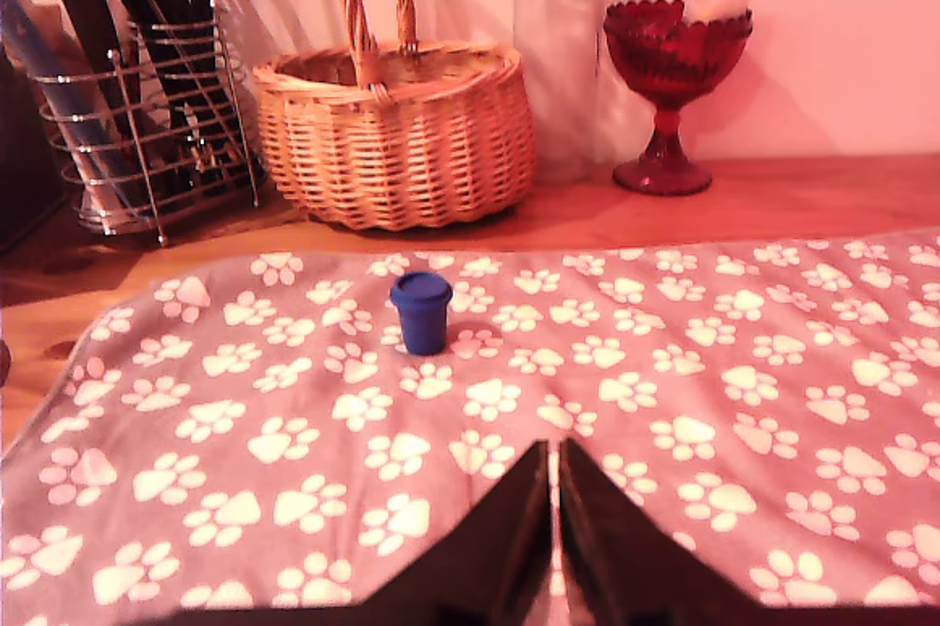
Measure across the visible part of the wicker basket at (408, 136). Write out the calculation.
Physical span: about 20.5 cm
Opposite edges: (256, 81), (515, 51)
Apparent span = sqrt((515 - 256)^2 + (81 - 51)^2) = 261 px
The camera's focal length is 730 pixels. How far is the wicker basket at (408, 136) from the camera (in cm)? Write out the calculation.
Distance = focal length * physical span / apparent span = 730 * 20.5 / 261 = 57.3 cm
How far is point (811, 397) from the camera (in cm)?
39.9
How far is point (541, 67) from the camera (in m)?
0.658
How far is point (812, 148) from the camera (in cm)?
74.8
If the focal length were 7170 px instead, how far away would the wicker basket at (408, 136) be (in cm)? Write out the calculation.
Distance = focal length * physical span / apparent span = 7170 * 20.5 / 261 = 563.2 cm
